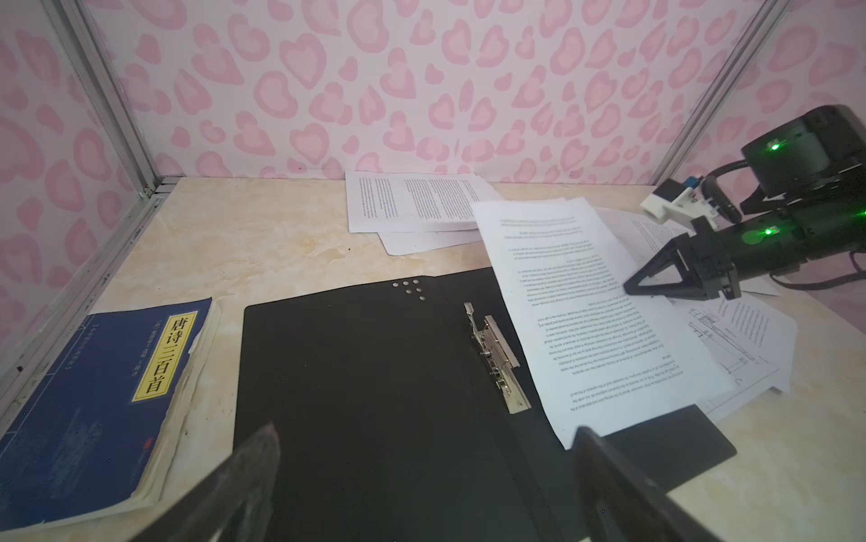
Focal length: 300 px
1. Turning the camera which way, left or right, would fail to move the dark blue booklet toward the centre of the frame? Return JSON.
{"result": "right"}
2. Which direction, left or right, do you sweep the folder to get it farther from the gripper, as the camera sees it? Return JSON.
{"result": "left"}
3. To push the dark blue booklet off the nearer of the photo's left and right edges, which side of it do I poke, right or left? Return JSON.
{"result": "right"}
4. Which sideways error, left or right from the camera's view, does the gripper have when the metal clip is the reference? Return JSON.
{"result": "left"}
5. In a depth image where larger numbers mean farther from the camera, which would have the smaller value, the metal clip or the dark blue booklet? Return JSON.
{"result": "the dark blue booklet"}
